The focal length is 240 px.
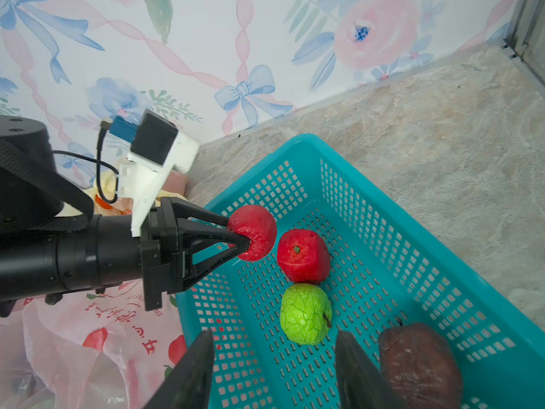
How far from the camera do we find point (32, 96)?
57.5cm

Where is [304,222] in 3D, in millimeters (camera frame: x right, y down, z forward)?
(54, 29, 406)

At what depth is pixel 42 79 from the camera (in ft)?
1.781

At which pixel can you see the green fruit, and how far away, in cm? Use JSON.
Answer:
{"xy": [306, 314], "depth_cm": 27.6}

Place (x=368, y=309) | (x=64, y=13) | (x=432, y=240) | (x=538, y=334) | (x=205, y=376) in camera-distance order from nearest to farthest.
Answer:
(x=205, y=376), (x=538, y=334), (x=432, y=240), (x=368, y=309), (x=64, y=13)

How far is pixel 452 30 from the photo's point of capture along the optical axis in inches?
16.61

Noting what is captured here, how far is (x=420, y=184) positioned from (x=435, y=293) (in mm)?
171

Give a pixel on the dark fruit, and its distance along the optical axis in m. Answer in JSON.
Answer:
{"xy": [418, 364], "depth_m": 0.212}

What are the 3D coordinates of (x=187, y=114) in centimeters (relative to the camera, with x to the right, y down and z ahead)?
(-20.5, -20.2, 59.1)

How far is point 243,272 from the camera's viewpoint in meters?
0.404

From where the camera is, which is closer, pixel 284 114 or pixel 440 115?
pixel 440 115

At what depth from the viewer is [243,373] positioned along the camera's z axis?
0.289m

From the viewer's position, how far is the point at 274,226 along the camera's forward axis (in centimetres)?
28.4

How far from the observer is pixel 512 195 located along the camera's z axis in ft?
0.962

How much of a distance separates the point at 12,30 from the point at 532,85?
2.973ft

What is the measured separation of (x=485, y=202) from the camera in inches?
11.88

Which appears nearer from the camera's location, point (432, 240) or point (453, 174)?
point (432, 240)

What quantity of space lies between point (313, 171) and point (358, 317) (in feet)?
0.659

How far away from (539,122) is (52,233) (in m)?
0.574
